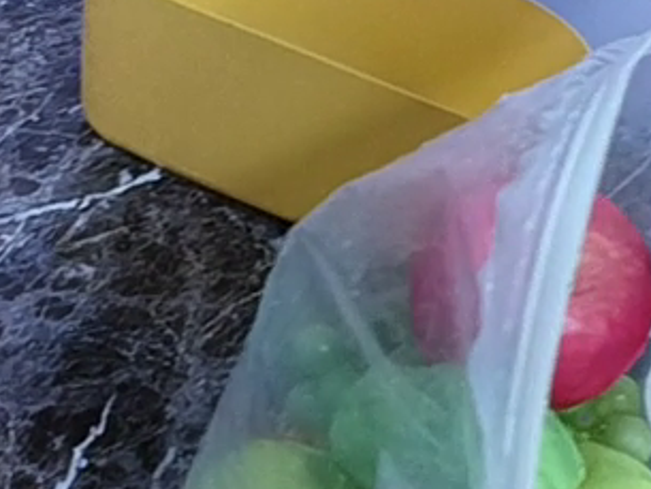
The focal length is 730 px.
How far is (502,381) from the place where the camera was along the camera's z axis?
95 millimetres

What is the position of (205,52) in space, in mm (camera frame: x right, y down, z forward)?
(-59, -92, 345)

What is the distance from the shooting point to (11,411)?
290mm

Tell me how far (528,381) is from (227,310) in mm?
284

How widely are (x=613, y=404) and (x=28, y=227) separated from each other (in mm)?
292

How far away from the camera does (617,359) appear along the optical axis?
0.20 metres

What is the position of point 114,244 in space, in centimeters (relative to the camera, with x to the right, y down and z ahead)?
(-11.0, 0.1, 37.3)

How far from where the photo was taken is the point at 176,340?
345mm

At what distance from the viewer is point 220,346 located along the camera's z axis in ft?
1.15

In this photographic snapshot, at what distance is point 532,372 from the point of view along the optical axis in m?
0.09

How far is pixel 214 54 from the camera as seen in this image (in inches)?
13.56

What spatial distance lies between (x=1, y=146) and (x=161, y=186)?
98 millimetres

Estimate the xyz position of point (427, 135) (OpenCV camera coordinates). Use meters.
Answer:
(0.049, -0.053, 0.349)

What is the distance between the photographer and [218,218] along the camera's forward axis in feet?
1.35

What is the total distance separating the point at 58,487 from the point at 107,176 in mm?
191

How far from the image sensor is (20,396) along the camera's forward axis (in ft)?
0.97
